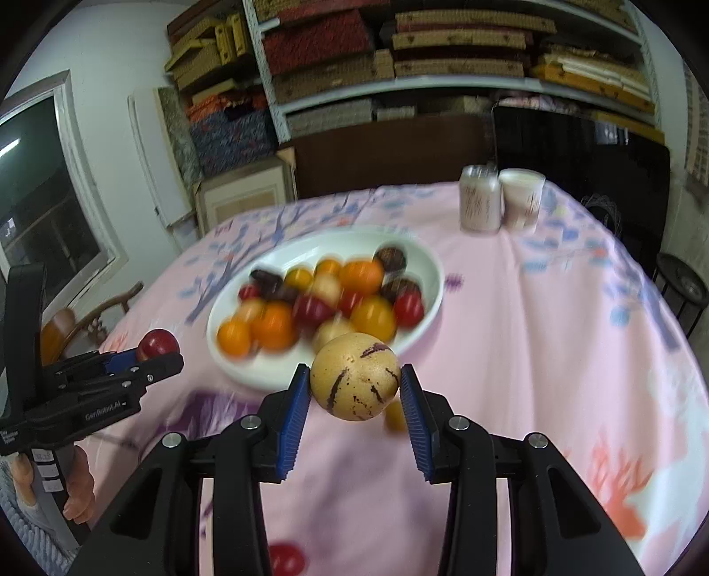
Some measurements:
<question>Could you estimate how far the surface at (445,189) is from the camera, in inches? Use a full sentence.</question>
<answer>The surface at (445,189) appears at a camera distance of 20.4 in.</answer>
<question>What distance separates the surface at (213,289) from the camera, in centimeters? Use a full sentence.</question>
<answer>The distance between the lens and the surface at (213,289) is 39.8 cm.</answer>
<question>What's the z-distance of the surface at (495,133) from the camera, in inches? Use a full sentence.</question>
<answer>In this image, the depth of the surface at (495,133) is roughly 30.1 in.</answer>
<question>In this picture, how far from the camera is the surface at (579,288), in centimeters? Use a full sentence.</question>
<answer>From the lens, the surface at (579,288) is about 22.8 cm away.</answer>
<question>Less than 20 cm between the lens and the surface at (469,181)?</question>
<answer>nope</answer>
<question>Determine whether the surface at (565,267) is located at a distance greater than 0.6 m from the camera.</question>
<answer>nope</answer>
